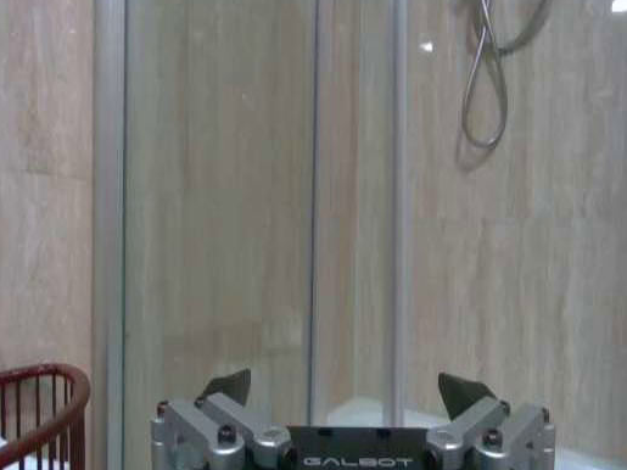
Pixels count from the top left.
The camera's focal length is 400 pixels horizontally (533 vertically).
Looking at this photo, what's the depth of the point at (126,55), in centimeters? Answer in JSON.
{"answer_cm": 61.8}
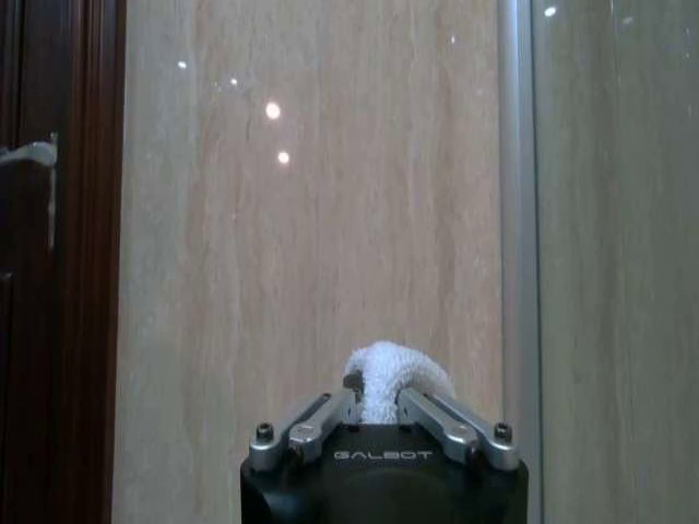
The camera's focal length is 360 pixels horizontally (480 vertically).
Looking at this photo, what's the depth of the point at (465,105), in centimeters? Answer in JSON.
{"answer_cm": 49.8}
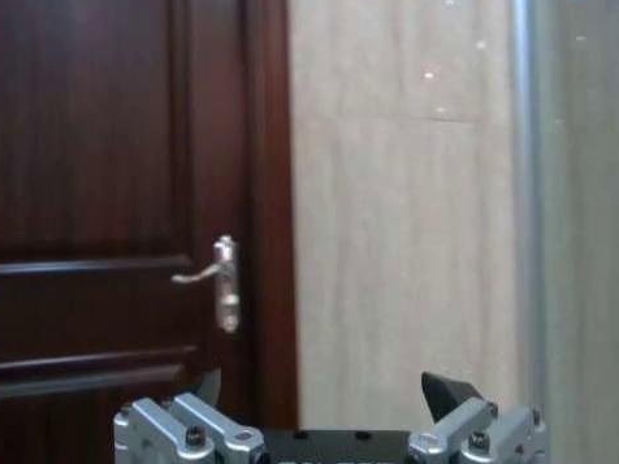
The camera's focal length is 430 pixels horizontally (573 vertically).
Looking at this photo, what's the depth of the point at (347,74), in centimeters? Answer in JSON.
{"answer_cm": 84.4}
